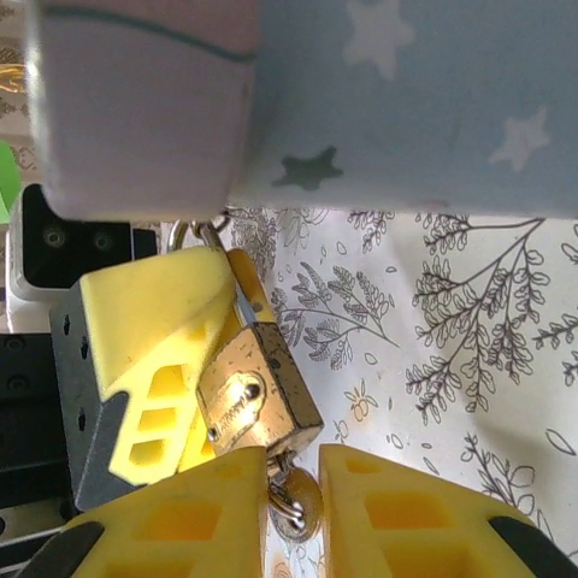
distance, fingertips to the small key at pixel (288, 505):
10 millimetres
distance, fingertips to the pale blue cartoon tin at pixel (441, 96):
75 millimetres
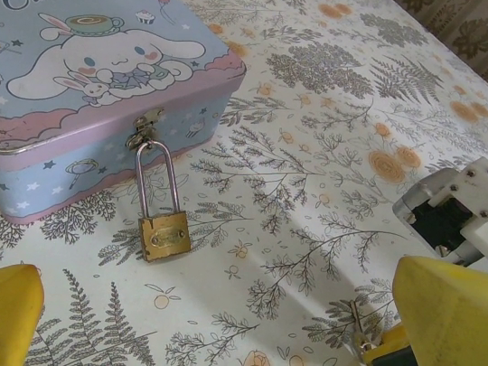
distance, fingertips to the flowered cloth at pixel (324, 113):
312 millimetres
